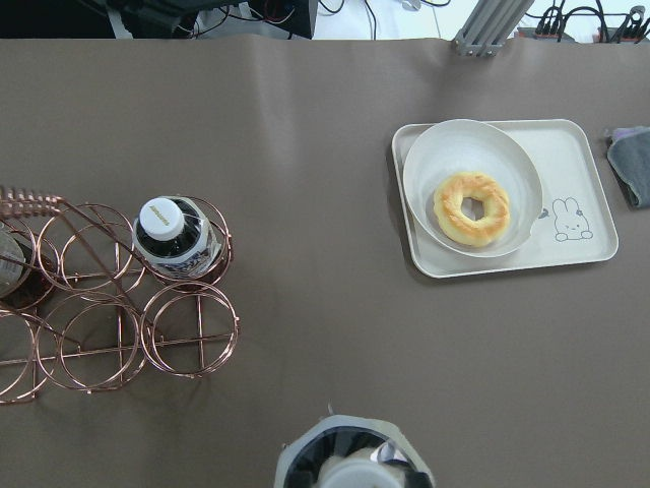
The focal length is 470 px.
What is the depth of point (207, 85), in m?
0.631
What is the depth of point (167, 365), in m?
0.521
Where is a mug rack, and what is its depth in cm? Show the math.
Position in the image: (88, 314)
Opposite edges: (119, 212), (119, 387)
Span in pixels = 387 - 212 = 175 px
True span ~ 20.0 cm
Depth = focal length * true span / span in pixels = 470 * 20.0 / 175 = 53.7 cm
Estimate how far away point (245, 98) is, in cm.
63.6
